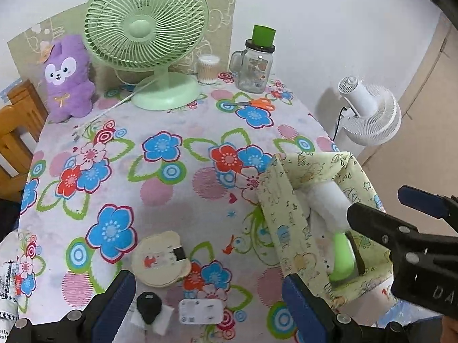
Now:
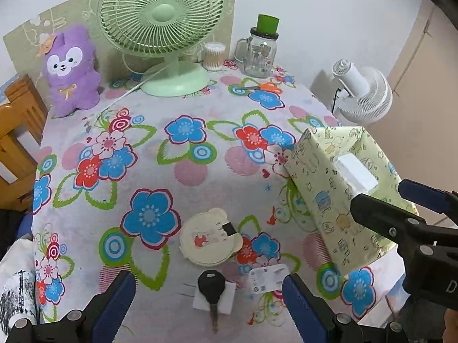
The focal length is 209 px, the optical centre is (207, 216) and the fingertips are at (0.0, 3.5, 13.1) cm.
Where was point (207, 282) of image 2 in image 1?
[145, 302]
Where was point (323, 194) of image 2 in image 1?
[284, 228]
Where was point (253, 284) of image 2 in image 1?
[182, 314]
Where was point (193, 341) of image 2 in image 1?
out of view
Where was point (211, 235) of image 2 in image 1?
[161, 257]
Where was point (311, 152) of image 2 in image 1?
[276, 181]
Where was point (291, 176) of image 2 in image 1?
[260, 203]
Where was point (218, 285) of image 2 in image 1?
[154, 307]
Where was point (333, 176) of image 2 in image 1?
[293, 211]
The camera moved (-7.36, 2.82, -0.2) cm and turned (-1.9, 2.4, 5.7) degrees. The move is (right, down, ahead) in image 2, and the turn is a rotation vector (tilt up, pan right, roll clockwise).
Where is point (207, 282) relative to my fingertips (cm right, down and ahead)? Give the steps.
In image 1: (145, 302)
Lens distortion: too large to triangulate
Depth by eye ≈ 22.7 cm
Right of the camera ≈ 0.0 cm
Down from the camera ≈ 7.5 cm
Offset = (right, down, depth) − fingertips = (0.0, 7.5, 22.7) − (0.0, 3.5, 13.1) = (0.0, 4.0, 9.6) cm
Between the fingers? no
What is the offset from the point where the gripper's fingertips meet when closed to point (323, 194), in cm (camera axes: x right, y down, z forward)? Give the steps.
In image 1: (284, 228)
Lens distortion: too large to triangulate
Depth by eye ≈ 25.2 cm
Right of the camera ≈ 15.9 cm
Down from the camera ≈ -3.0 cm
Offset = (right, down, depth) − fingertips = (15.9, -3.0, 25.2) − (0.0, 3.5, 13.1) = (15.9, -6.5, 12.1) cm
Between the fingers? no
